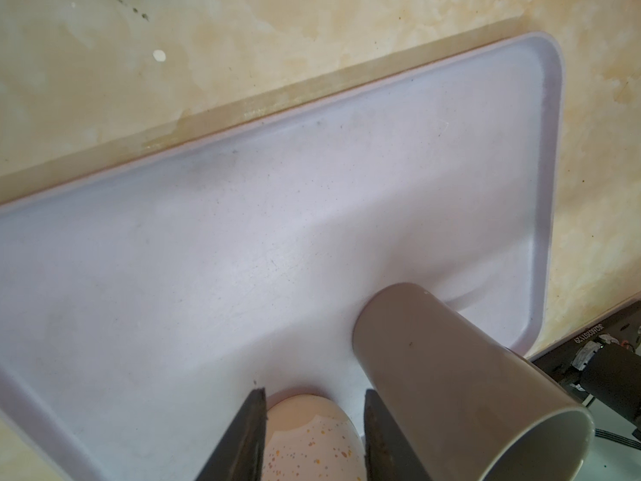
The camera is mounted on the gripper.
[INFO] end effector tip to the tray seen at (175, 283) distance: 111 millimeters
